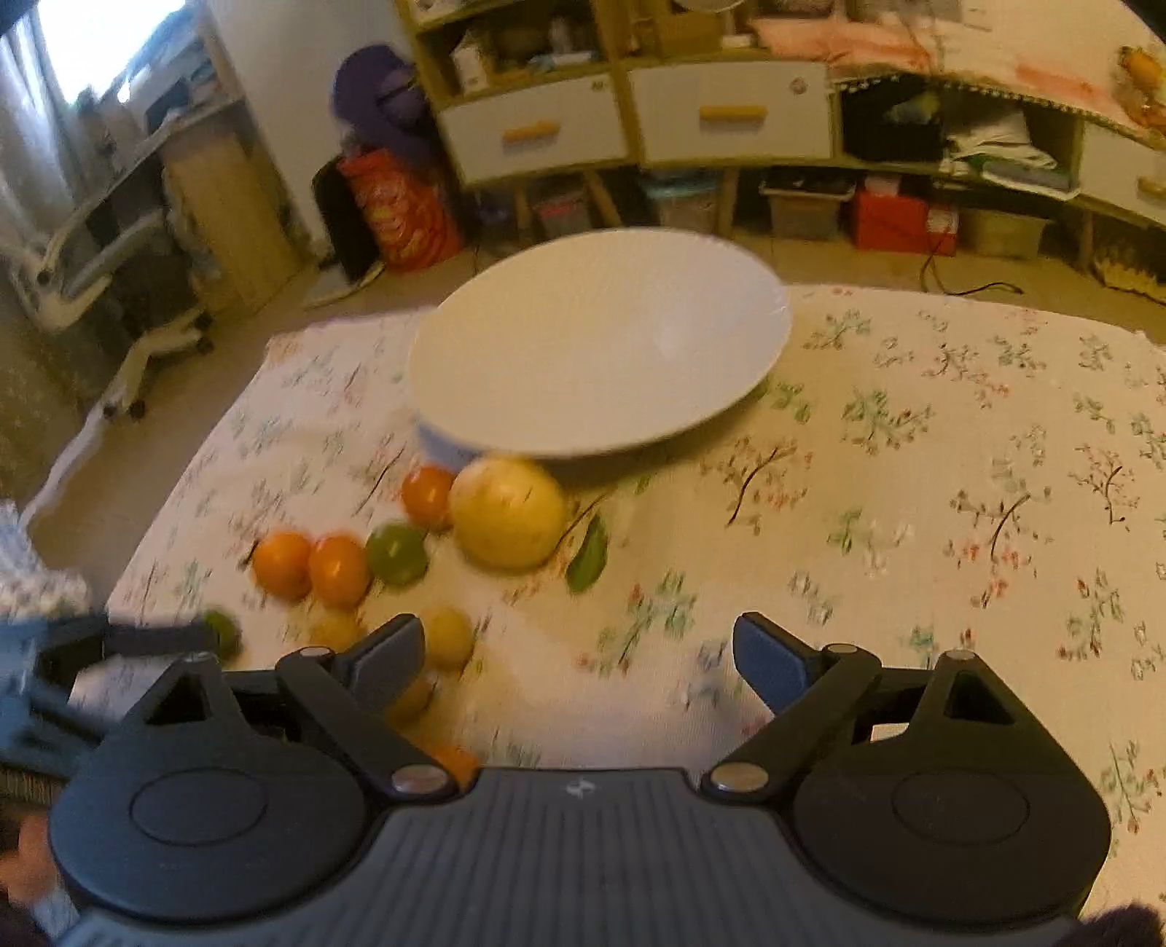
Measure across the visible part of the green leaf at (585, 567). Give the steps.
Actual span ≈ 3.2 cm
Edges: (573, 593), (605, 527)
Span in pixels = √((605 - 573)² + (593 - 527)²) = 73 px
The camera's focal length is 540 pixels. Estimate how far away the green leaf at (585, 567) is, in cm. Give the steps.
Depth = focal length × actual span / span in pixels = 540 × 3.2 / 73 = 23.7 cm
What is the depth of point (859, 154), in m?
0.751
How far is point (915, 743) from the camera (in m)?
0.056
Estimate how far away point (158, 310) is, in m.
1.457
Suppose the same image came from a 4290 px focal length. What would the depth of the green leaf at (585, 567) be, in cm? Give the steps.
Depth = focal length × actual span / span in pixels = 4290 × 3.2 / 73 = 188.1 cm
